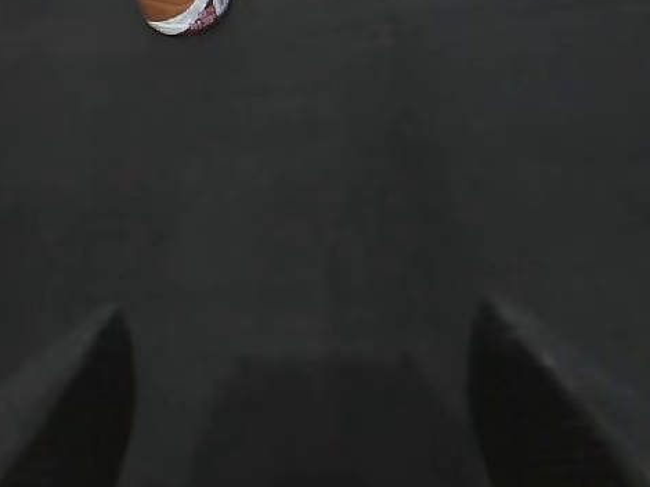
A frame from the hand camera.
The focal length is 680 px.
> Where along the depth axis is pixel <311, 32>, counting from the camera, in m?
0.341 m
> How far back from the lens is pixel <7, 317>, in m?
0.272 m
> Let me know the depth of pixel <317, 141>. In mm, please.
304 mm
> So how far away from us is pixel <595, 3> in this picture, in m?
0.331 m
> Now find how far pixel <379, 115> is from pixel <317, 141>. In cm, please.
3.1 cm
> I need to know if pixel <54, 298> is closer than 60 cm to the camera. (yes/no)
Yes
